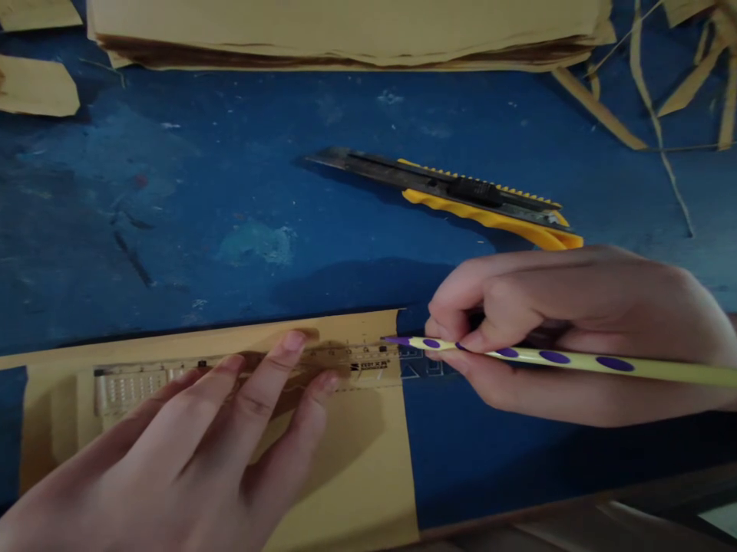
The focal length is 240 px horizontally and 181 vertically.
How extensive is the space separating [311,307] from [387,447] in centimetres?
11.4

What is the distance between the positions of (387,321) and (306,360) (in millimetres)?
55

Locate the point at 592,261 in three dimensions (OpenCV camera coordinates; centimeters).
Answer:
(8.0, -0.7, 10.8)

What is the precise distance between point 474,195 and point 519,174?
55 mm

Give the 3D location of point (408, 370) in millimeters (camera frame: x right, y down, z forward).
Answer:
(22, 75, 152)

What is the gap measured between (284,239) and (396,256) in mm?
67

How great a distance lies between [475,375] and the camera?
0.364 ft

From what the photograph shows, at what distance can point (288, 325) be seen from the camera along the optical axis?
0.130 metres

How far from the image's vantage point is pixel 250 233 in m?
0.127

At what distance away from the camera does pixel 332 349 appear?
0.452ft

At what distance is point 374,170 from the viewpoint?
14.0 centimetres

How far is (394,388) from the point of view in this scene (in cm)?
14.6

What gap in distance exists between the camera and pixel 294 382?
0.428 ft

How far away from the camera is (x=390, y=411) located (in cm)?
14.4

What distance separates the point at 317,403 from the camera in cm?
11.8

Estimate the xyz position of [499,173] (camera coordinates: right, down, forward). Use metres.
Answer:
(0.079, -0.085, 0.173)
